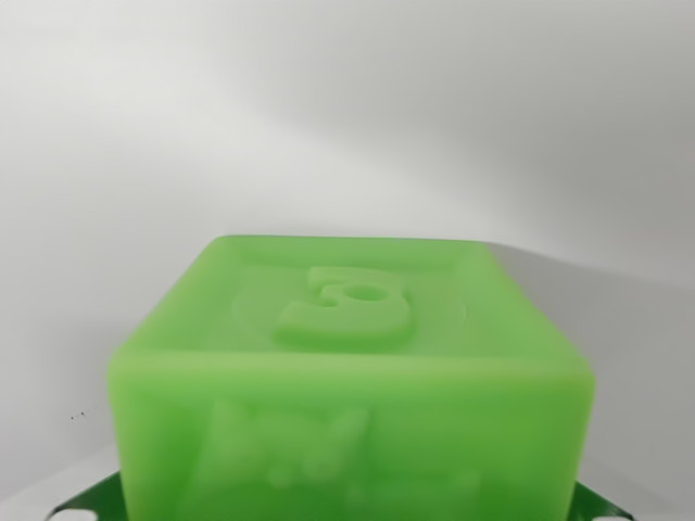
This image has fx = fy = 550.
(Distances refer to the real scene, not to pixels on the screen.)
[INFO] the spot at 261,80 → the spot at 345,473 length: 7.2 cm.
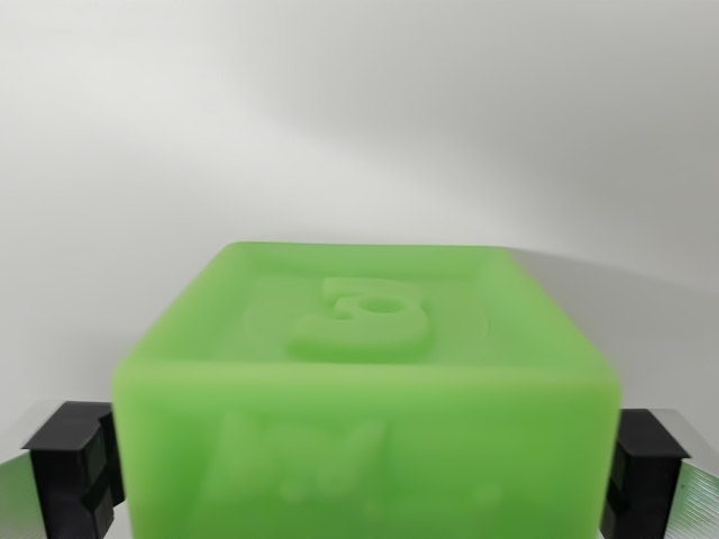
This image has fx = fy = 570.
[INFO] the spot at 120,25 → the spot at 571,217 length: 9.0 cm.
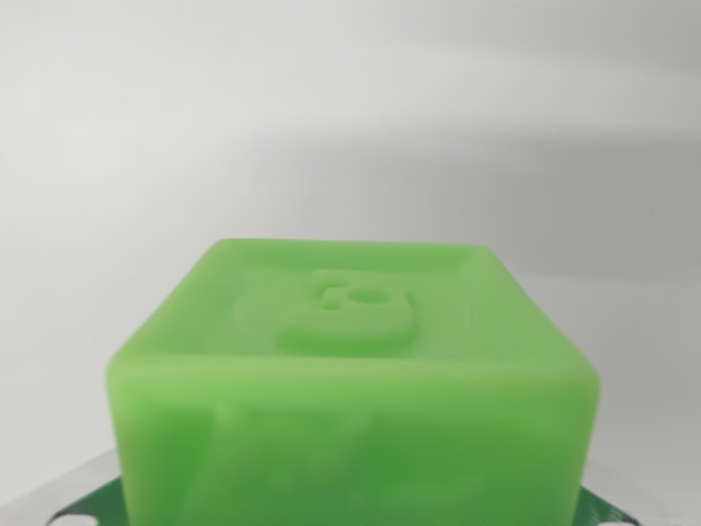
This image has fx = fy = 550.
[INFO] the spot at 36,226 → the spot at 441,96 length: 18.2 cm.
